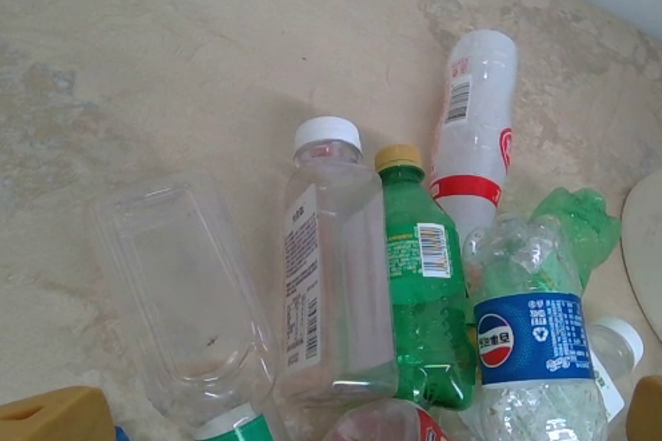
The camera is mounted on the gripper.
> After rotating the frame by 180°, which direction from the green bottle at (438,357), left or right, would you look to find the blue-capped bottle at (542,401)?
left
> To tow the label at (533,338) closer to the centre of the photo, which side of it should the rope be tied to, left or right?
left
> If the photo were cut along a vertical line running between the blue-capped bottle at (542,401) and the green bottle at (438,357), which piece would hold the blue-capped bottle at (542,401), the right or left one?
right
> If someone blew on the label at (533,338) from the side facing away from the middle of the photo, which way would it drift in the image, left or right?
left
